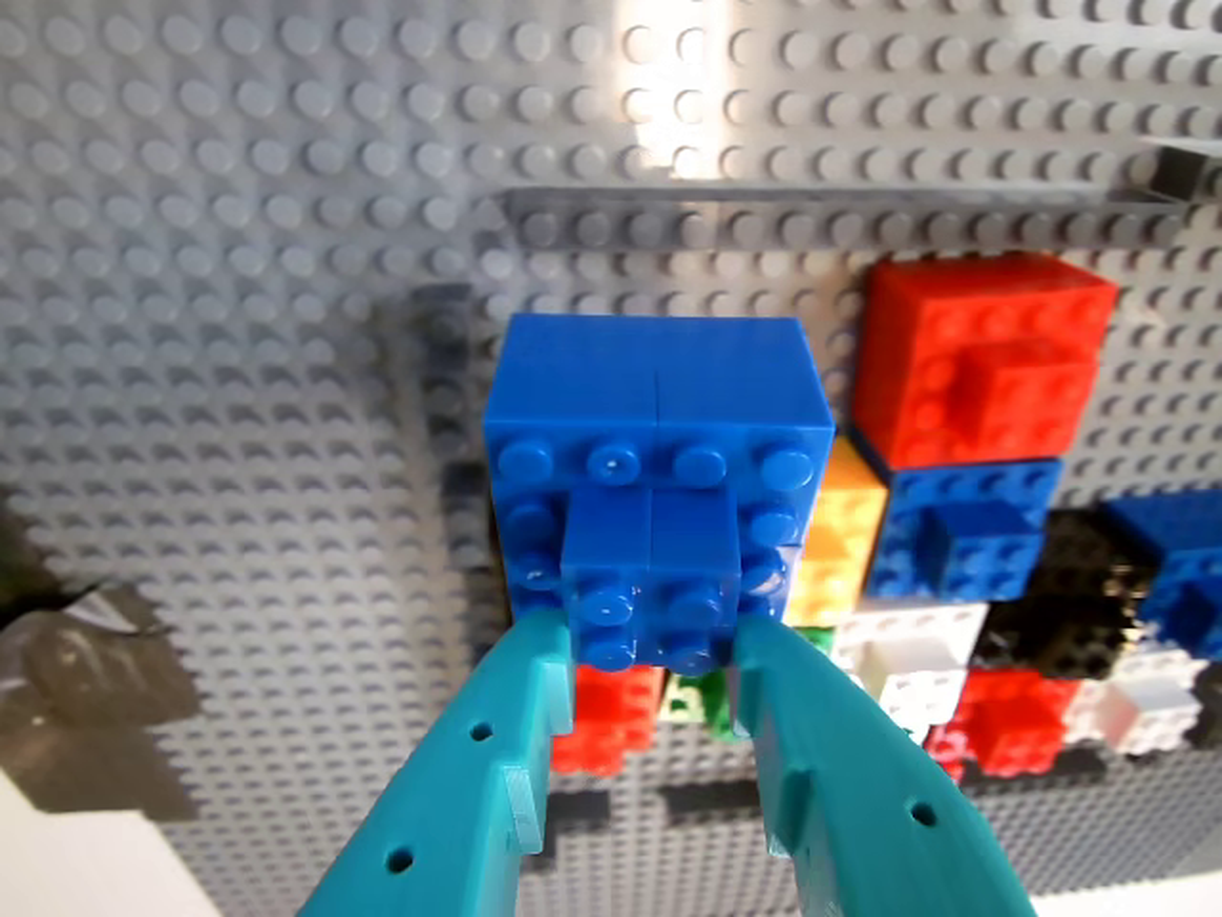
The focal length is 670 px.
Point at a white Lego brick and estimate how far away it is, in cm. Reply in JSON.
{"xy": [1148, 715], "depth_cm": 14.8}
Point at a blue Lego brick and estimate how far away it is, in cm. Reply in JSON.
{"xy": [978, 554], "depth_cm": 11.1}
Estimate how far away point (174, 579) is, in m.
0.139
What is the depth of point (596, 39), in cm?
9.2
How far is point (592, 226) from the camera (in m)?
0.096
